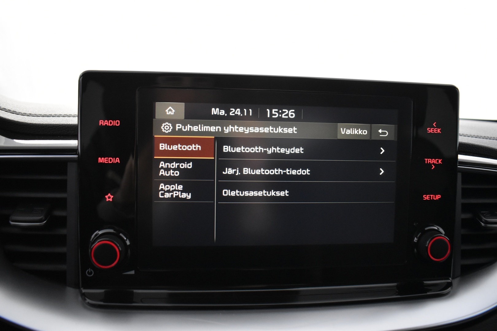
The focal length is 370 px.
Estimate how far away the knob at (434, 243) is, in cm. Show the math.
Edge pixels: (417, 245), (450, 245)
Real span ~ 2.4 cm
Span in pixels = 450 - 417 = 33 px
Distance = focal length * real span / span in pixels = 370 * 2.4 / 33 = 26.9 cm
